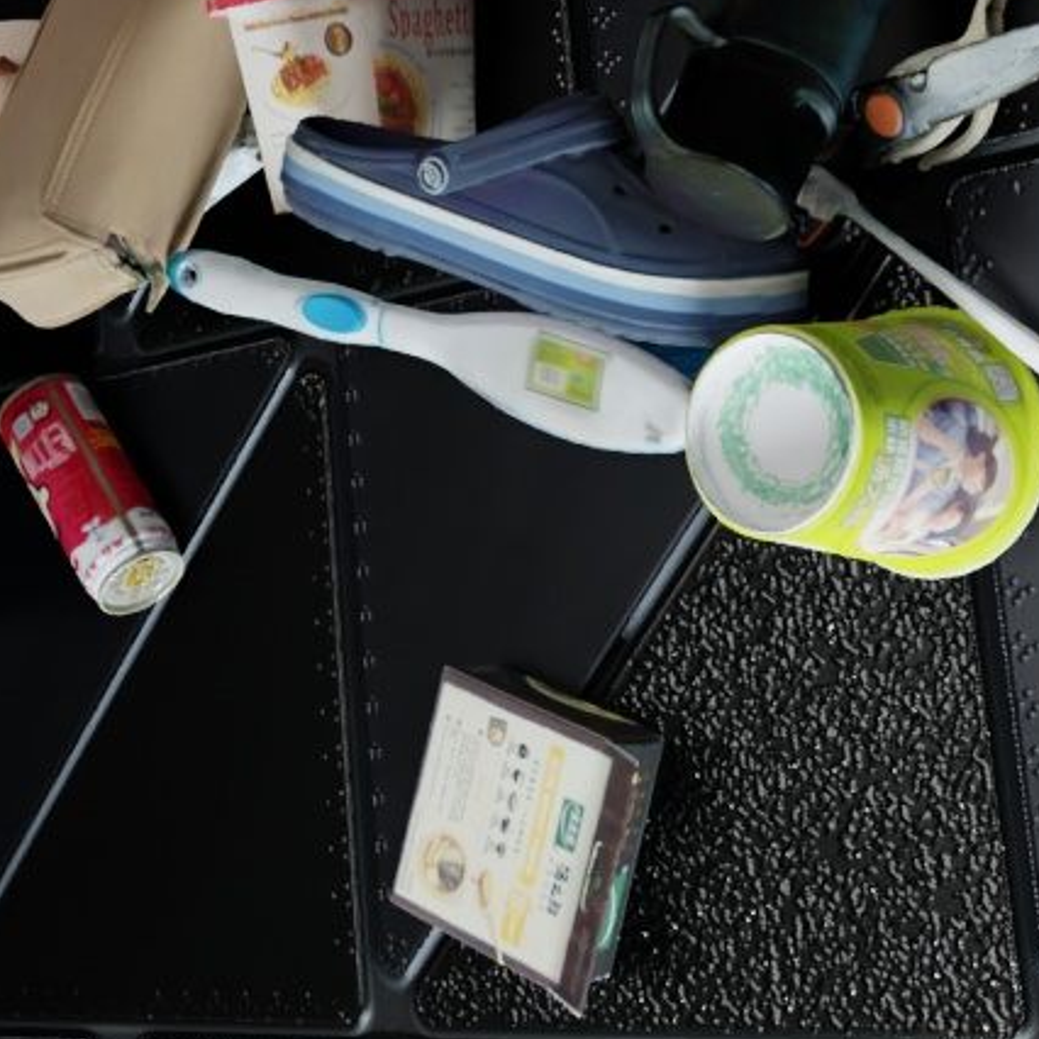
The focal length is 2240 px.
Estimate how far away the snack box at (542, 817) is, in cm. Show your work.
Edges: (558, 691), (493, 961)
Actual size across the line of sight ≈ 12.4 cm
Size in pixels = sqrt((558 - 493)^2 + (961 - 691)^2) = 278 px
Distance = focal length * actual size / size in pixels = 2240 * 12.4 / 278 = 99.9 cm
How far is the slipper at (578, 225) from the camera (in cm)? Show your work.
Edges: (300, 121), (805, 311)
Actual size across the line of sight ≈ 23.3 cm
Size in pixels = sqrt((805 - 300)^2 + (311 - 121)^2) = 540 px
Distance = focal length * actual size / size in pixels = 2240 * 23.3 / 540 = 96.7 cm
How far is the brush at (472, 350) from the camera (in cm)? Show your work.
Edges: (176, 256), (685, 426)
Actual size across the line of sight ≈ 24.5 cm
Size in pixels = sqrt((685 - 176)^2 + (426 - 256)^2) = 537 px
Distance = focal length * actual size / size in pixels = 2240 * 24.5 / 537 = 102.2 cm
